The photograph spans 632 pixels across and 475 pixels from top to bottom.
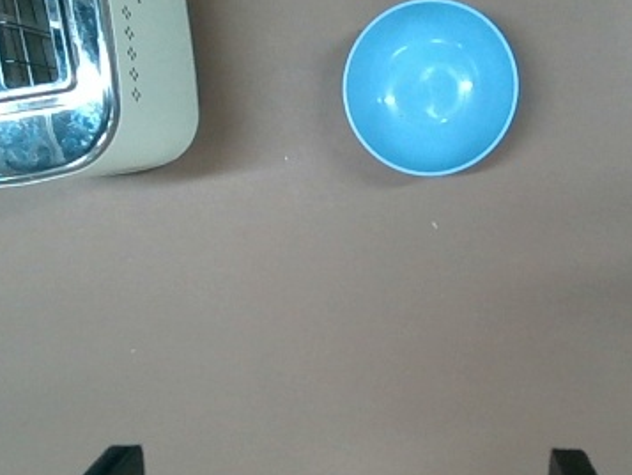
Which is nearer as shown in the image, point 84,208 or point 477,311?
point 477,311

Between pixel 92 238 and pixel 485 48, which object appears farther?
pixel 92 238

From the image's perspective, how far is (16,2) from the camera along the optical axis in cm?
48.3

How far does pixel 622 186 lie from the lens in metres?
0.554

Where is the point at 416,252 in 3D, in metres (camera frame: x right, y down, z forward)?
(0.088, 0.013, 0.591)

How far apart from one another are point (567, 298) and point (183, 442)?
0.370 metres

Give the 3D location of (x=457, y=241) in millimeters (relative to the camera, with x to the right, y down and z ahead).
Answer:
(123, 4, 584)

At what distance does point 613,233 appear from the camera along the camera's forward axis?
0.560 metres

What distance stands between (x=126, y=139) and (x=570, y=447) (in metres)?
0.447

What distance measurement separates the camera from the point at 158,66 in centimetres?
51.6

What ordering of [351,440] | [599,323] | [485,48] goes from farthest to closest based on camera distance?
[351,440] → [599,323] → [485,48]

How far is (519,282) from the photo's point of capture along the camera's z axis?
57.8 cm

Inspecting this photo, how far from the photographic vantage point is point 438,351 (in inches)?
23.51

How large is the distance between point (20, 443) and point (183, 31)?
0.412 m

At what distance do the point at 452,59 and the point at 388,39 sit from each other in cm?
5.4

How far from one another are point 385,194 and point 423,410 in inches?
7.68

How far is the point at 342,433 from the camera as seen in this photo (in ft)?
2.036

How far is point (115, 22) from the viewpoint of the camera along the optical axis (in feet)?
1.508

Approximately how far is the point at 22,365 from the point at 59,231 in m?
0.132

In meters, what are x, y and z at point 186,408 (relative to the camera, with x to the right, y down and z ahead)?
(-0.116, 0.156, 0.641)

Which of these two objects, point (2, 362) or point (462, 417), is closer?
point (462, 417)

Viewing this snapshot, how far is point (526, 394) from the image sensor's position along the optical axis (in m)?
0.588

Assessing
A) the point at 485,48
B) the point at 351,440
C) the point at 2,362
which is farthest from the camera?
the point at 2,362
